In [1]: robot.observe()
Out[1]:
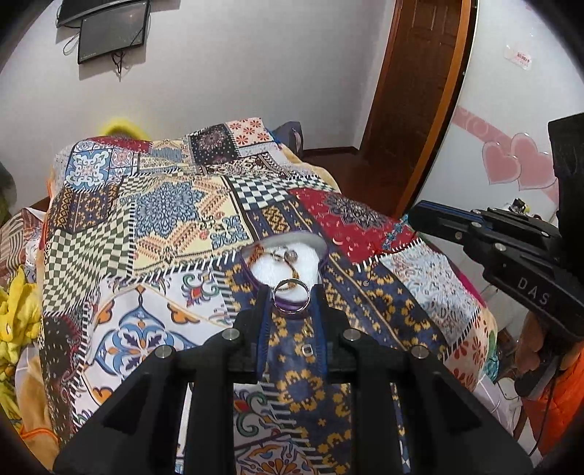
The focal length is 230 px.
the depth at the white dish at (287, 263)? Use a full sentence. The white dish at (287, 263) lies at roughly 9.9 in from the camera.
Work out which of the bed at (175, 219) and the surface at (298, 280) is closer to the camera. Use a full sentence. Depth-wise, of the bed at (175, 219) and the surface at (298, 280), the nearer is the surface at (298, 280).
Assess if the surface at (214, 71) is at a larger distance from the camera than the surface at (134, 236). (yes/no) yes
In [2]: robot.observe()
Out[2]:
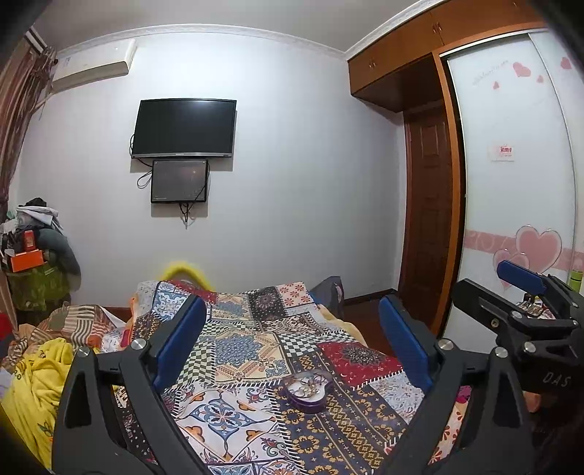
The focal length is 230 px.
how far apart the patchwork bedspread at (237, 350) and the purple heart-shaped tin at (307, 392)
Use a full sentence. The direct distance between the patchwork bedspread at (237, 350) and the purple heart-shaped tin at (307, 392) works out to 8.5 in.
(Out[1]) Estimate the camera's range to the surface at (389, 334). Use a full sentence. Seen from the camera, the surface at (389, 334) lies at a depth of 8.0 in.
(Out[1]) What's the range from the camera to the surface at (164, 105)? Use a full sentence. The camera's distance to the surface at (164, 105) comes out to 39.0 in.
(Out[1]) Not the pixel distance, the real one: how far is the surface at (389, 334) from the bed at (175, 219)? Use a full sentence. The estimated distance from the bed at (175, 219) to the surface at (389, 334) is 12.3 in.
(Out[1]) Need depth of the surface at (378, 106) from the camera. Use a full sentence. From the lens, the surface at (378, 106) is about 67.4 in away.
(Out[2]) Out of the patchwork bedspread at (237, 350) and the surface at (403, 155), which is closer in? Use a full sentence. For the patchwork bedspread at (237, 350) versus the surface at (403, 155), closer to the camera is the patchwork bedspread at (237, 350).
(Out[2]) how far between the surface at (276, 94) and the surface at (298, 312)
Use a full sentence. The surface at (276, 94) and the surface at (298, 312) sit about 62.5 in from each other.
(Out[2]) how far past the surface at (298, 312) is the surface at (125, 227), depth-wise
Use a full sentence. The range offset of the surface at (125, 227) beyond the surface at (298, 312) is 14.3 in.
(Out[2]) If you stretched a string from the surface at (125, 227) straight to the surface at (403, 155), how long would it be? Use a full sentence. From the surface at (125, 227) to the surface at (403, 155) it is 102.1 in.
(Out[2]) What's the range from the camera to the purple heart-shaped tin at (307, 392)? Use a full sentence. Along the camera's viewing axis, the purple heart-shaped tin at (307, 392) is 13.7 in out.
